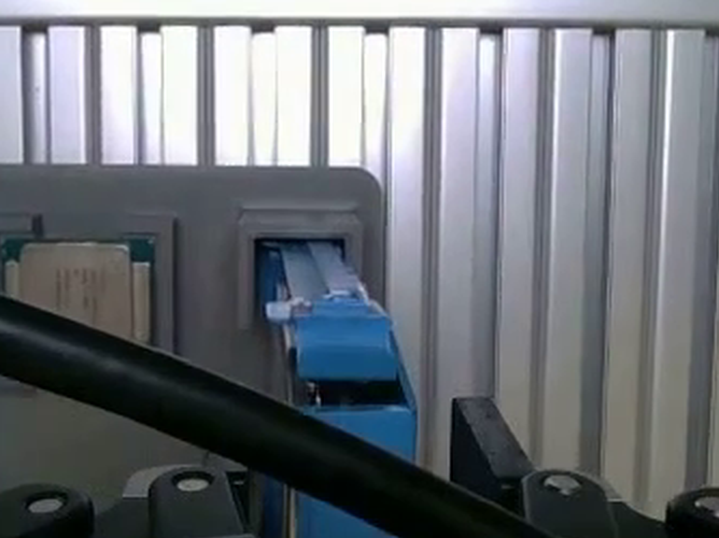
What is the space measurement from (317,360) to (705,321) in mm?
225

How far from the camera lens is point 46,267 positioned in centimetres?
27.4

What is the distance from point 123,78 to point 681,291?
214mm

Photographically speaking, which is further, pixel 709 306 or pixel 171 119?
pixel 709 306

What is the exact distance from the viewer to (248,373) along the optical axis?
0.975 ft

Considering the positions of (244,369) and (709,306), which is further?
(709,306)

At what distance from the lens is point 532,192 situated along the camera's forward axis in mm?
307

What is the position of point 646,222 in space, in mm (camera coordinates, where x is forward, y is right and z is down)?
(313, 103, -17)

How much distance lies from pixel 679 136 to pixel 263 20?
15.4 centimetres

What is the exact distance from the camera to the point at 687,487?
1.077 feet

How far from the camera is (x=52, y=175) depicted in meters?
0.285

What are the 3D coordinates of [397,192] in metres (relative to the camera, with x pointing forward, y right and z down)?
(0.302, 0.013, -0.027)

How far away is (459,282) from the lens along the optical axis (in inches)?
12.14

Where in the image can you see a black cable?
(35, 343)

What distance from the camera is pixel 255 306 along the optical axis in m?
0.293

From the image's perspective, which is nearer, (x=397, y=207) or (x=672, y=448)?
(x=397, y=207)

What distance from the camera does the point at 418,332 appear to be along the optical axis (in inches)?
12.18

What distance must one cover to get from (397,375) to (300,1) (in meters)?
0.182
